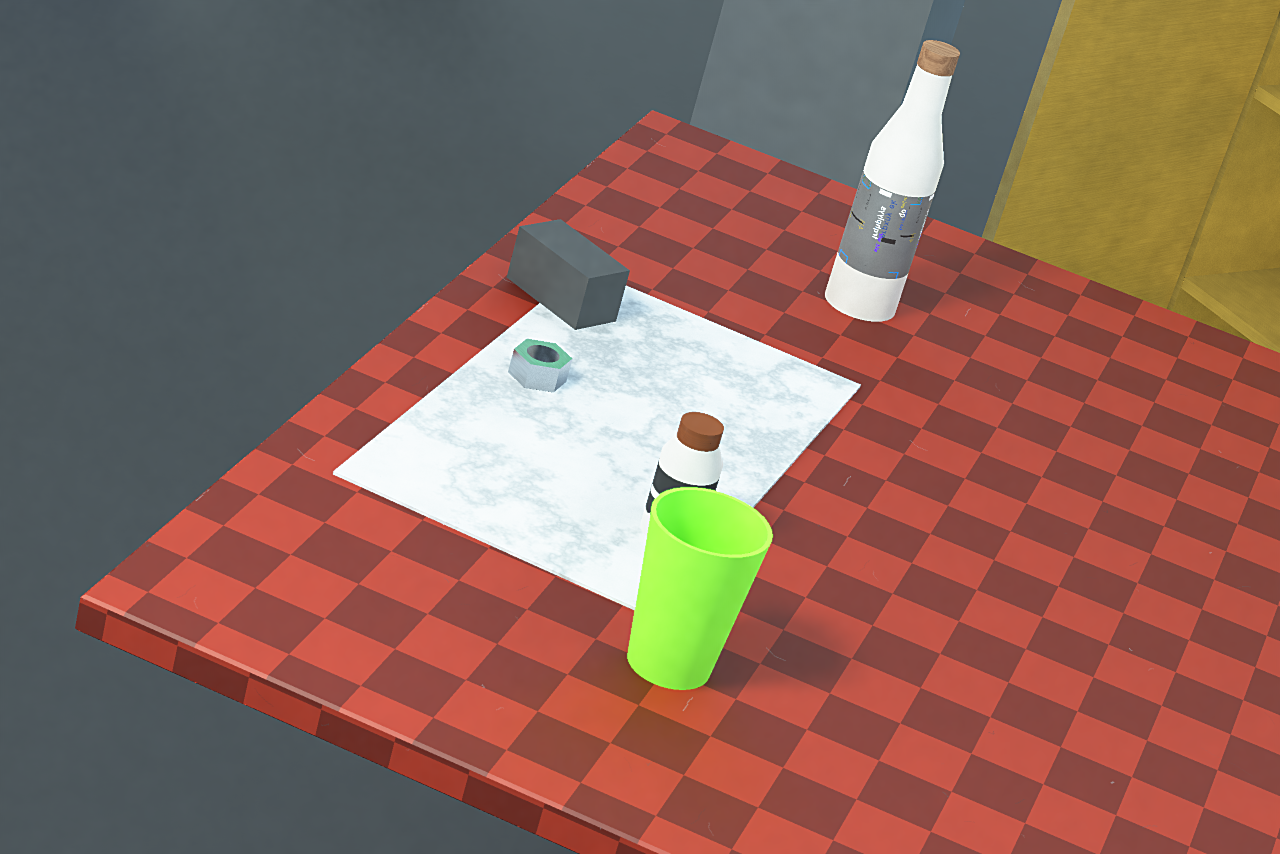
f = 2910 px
### How far away from the viewer does the nut @ 540,365 sit? No need to be exact.
2.1 metres

### Relative to the camera, is the point at 850,262 nearer than the point at 1144,194?
yes

### How far into the scene is the bottle @ 894,195, counting from the camera? No need to be exact.
2.3 metres

